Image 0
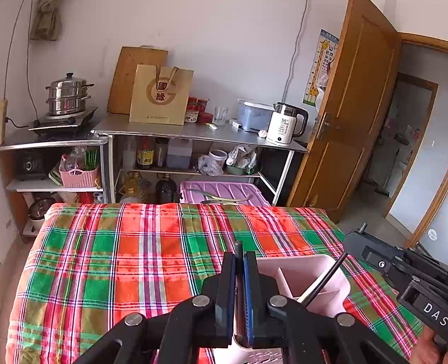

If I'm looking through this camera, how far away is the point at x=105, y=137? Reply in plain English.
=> Measured from the camera, the point at x=105, y=137 is 905 mm away.
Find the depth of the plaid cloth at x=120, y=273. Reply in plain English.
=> Seen from the camera, the plaid cloth at x=120, y=273 lies at a depth of 317 mm.
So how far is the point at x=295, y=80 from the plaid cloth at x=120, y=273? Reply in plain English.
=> The distance separating the point at x=295, y=80 and the plaid cloth at x=120, y=273 is roughly 1679 mm.
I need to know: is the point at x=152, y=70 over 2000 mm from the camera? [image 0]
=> No
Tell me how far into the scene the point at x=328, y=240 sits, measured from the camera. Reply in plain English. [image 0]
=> In camera coordinates, the point at x=328, y=240 has a depth of 514 mm.
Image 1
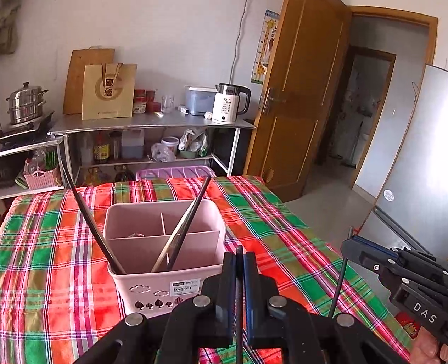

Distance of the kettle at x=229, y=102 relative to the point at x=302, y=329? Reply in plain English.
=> Measured in 3D, the distance from the point at x=302, y=329 to the kettle at x=229, y=102 is 1247 mm.
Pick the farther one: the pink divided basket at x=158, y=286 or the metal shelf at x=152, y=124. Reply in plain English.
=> Comparing the pink divided basket at x=158, y=286 with the metal shelf at x=152, y=124, the object at greater depth is the metal shelf.
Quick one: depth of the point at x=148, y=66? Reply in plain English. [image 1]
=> Measured from the camera, the point at x=148, y=66 is 1285 mm away.
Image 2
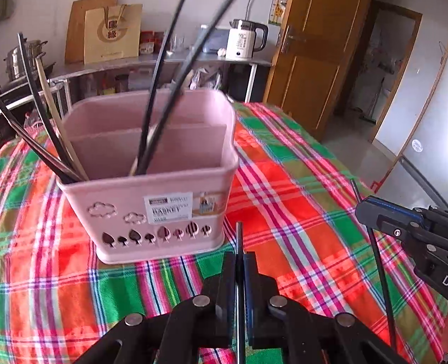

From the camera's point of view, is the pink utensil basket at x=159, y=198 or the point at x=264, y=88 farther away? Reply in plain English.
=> As for the point at x=264, y=88 and the pink utensil basket at x=159, y=198, the farther away is the point at x=264, y=88.
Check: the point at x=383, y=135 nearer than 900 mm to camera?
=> No
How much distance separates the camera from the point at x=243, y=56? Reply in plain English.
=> The distance between the lens and the point at x=243, y=56 is 1034 mm.
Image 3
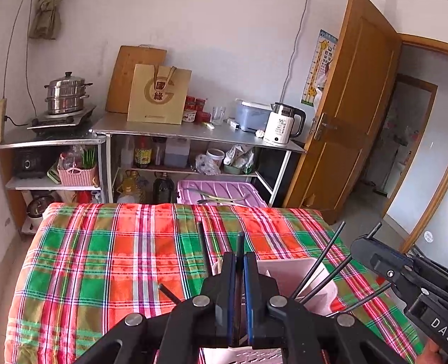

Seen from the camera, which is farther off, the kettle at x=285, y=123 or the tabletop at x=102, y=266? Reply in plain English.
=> In terms of distance to the camera, between the kettle at x=285, y=123 and the tabletop at x=102, y=266 the larger belongs to the kettle.
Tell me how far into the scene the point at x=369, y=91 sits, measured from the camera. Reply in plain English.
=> The depth at the point at x=369, y=91 is 1249 mm.
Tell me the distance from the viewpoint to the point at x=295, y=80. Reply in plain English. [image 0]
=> Relative to the camera, the point at x=295, y=80 sits at a depth of 1503 mm.
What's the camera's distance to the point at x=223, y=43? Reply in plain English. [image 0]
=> Looking through the camera, the point at x=223, y=43 is about 1252 mm away.
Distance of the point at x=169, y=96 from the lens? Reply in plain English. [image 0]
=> The camera sees the point at x=169, y=96 at a depth of 1089 mm.
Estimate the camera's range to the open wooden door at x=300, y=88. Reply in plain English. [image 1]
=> The open wooden door at x=300, y=88 is at a depth of 1397 mm.
